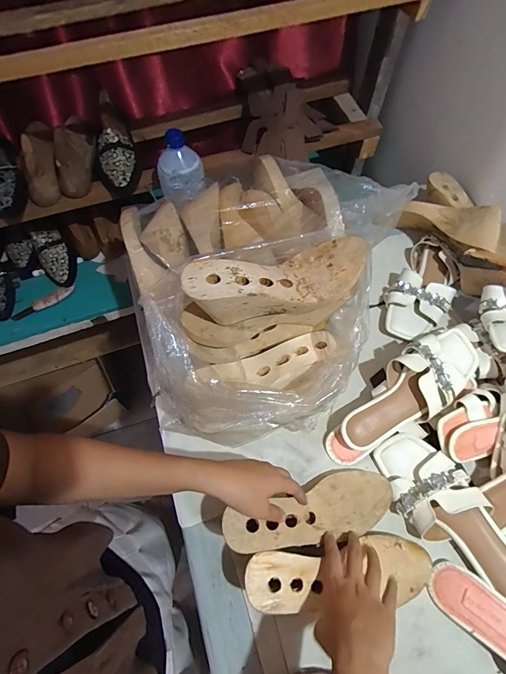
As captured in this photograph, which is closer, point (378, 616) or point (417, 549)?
point (378, 616)

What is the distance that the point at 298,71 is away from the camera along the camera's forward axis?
88.8cm

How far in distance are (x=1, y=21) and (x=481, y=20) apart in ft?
2.597

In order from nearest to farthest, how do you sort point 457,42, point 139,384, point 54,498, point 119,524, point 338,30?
point 54,498
point 119,524
point 457,42
point 338,30
point 139,384

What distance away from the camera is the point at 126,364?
4.109 feet

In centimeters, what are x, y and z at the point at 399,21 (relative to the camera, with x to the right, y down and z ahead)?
(27.9, -60.3, 68.3)

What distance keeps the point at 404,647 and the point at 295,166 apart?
724mm

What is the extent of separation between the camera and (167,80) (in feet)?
2.564

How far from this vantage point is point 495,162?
646mm

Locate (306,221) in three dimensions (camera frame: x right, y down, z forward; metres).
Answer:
(0.078, -0.170, 0.528)

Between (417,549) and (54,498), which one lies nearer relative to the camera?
(54,498)

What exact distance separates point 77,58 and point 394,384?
64.8 centimetres

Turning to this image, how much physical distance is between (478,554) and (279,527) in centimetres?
27.5

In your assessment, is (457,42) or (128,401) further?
(128,401)

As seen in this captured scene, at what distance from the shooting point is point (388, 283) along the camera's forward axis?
680 millimetres

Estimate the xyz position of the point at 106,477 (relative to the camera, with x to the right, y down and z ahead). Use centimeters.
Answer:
(-15.2, 14.6, 37.1)

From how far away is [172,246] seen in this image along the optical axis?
570mm

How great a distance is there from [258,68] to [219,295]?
68.9 centimetres

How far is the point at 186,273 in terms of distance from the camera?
0.411 m

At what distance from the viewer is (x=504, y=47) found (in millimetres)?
581

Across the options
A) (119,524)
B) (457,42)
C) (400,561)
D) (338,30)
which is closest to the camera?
(400,561)

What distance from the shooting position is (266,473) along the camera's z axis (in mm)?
426

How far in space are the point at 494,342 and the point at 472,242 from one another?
0.604 feet
